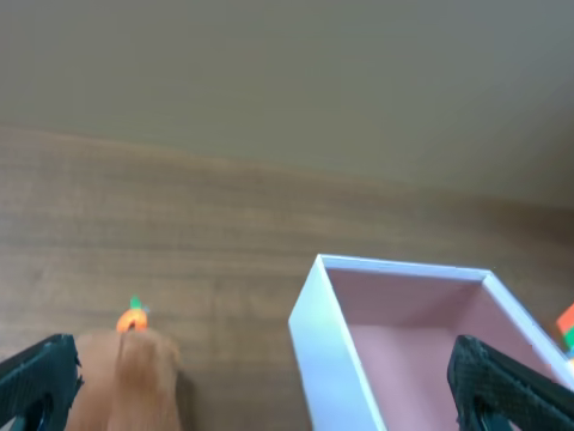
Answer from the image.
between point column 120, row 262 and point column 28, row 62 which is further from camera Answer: Point column 28, row 62
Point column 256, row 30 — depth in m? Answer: 0.532 metres
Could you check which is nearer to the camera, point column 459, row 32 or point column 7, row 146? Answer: Point column 7, row 146
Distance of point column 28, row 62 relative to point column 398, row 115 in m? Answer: 0.558 metres
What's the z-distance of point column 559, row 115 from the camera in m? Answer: 0.722 metres
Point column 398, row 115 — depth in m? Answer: 0.659 metres
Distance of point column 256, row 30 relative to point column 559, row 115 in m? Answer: 0.570 metres
